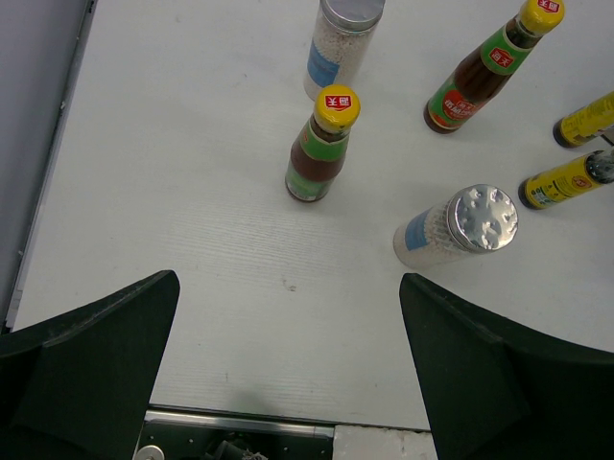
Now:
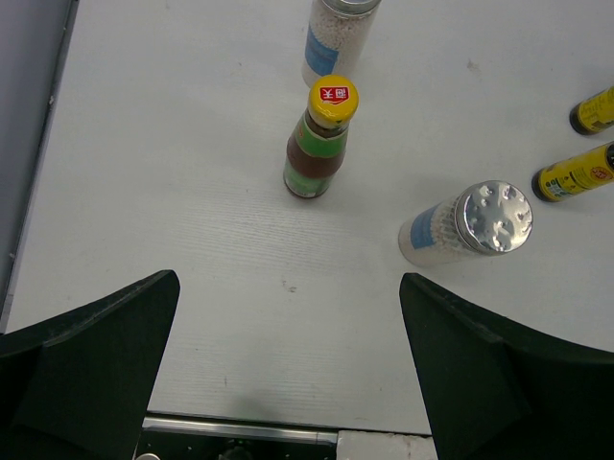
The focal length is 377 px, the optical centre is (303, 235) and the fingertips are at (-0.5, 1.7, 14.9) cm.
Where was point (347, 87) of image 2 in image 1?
[350, 96]
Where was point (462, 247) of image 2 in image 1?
[454, 247]
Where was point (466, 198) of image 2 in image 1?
[457, 200]
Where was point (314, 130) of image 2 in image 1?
[318, 134]
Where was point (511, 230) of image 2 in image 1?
[499, 230]
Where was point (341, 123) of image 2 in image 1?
[343, 128]
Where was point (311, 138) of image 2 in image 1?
[315, 142]
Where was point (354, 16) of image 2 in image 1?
[355, 33]
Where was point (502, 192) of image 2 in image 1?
[490, 195]
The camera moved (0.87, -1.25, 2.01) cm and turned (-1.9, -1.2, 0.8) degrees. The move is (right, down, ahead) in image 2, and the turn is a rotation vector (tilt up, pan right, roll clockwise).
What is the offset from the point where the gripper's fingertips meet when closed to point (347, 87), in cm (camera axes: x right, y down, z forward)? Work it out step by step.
Same point in image 1: (350, 96)
Lens distortion: small, but the point shifts too little to triangulate reliably
Estimated depth ≈ 23.9 cm
Right of the camera = (x - centre x) × depth / focal length = (347 - 303) × 23.9 / 377 = 2.8 cm
Down from the camera = (y - centre y) × depth / focal length = (87 - 235) × 23.9 / 377 = -9.4 cm
From the fingertips = (right, down, depth) - fingertips = (2.8, -9.4, 23.9) - (-0.5, 1.7, 14.9) = (3.3, -11.1, 9.0) cm
Between the fingers? no
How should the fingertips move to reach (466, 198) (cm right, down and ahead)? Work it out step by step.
Same point in image 1: (457, 200)
Lens distortion: small
Without the rotation = (457, 200) rotated by (1.9, 1.2, -0.8) degrees = (466, 185)
Parallax in y = 185 - 198 = -13 px
Pixels from centre = 185 - 235 = -50 px
Depth = (focal length × move down - pixels from centre × move ahead) / parallax = (377 × (-1.25) - (-50) × 2.01) / (-13) = (-471.25 - (-100.5)) / (-13) = -370.75 / (-13) = 28.5 cm
Right of the camera ≈ 12.5 cm
Down from the camera ≈ -2.8 cm
From the fingertips = (right, down, depth) - fingertips = (12.5, -2.8, 28.5) - (-0.5, 1.7, 14.9) = (13.0, -4.5, 13.6) cm
Between the fingers? no
